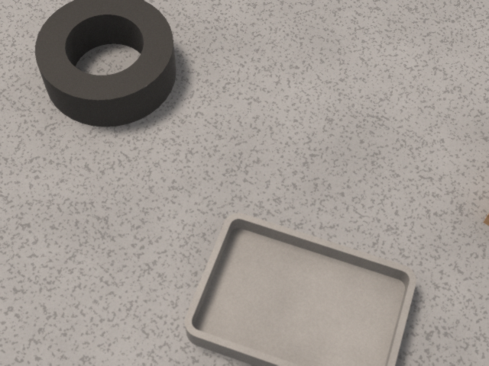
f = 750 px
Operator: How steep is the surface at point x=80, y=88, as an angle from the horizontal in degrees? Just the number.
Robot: 0
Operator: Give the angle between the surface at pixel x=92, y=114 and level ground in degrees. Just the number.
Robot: 90
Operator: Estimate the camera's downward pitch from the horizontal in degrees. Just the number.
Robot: 61
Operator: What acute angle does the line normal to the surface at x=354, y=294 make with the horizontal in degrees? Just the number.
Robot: 90
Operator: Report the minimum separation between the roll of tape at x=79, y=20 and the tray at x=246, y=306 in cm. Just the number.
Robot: 6.2
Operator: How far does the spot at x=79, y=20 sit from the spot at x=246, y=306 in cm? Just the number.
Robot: 13.9
